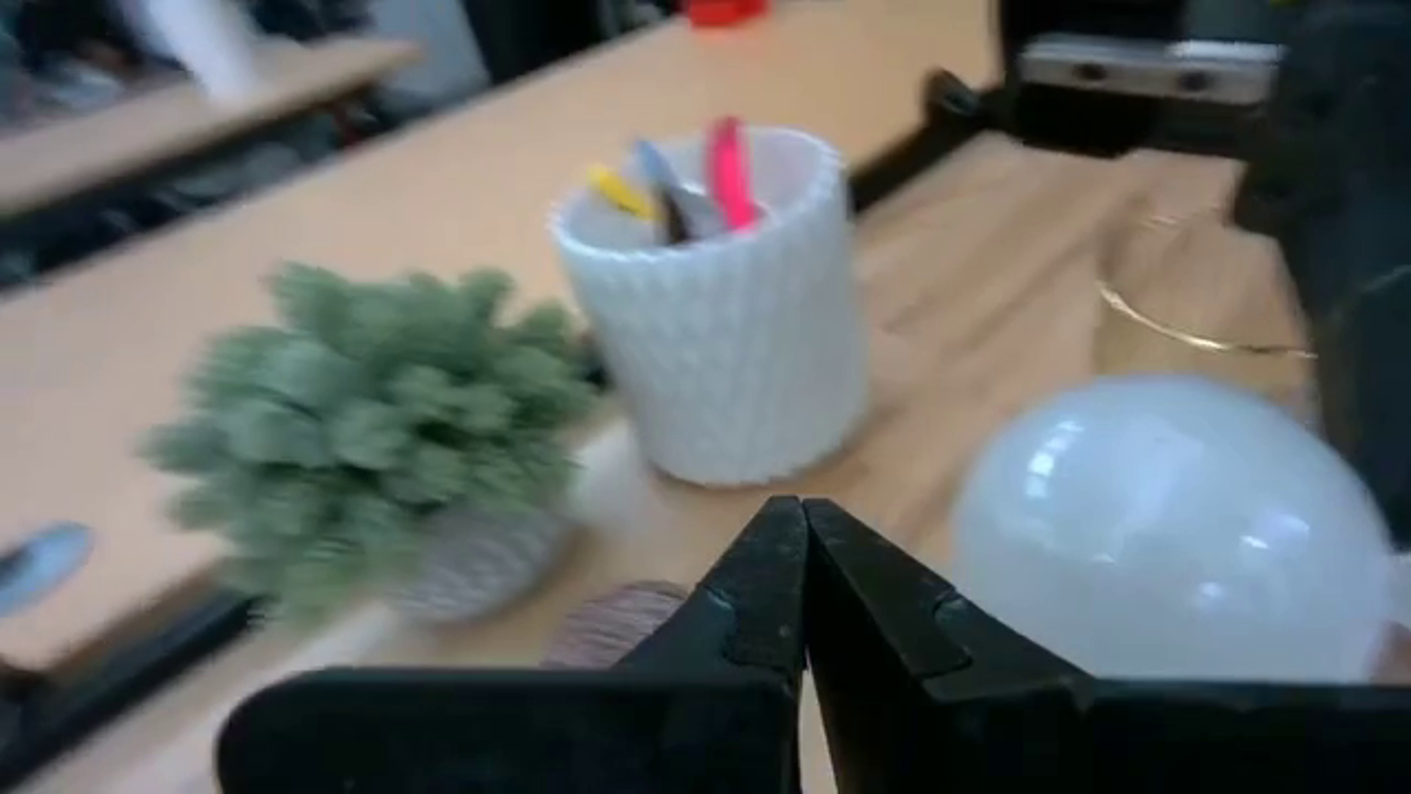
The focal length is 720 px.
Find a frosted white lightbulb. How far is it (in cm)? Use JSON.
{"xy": [1173, 548], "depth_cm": 10.0}
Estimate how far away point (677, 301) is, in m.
0.26
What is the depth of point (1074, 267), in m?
0.41
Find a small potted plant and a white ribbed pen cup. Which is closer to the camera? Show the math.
Small potted plant: pixel (364, 448), depth ~ 20.7 cm
White ribbed pen cup: pixel (722, 312), depth ~ 26.0 cm
Comparison: 20.7 < 26.0
Closer: small potted plant
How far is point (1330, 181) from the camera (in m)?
0.13
